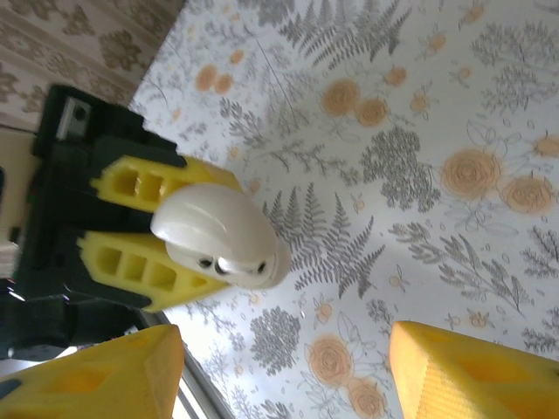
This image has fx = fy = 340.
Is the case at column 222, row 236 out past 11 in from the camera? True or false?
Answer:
false
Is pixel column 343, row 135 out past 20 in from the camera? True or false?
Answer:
false
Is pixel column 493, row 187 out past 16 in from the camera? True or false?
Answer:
false
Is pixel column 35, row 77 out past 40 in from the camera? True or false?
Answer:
false
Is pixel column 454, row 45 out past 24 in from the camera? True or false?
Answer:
false
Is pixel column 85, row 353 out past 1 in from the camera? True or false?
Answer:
true
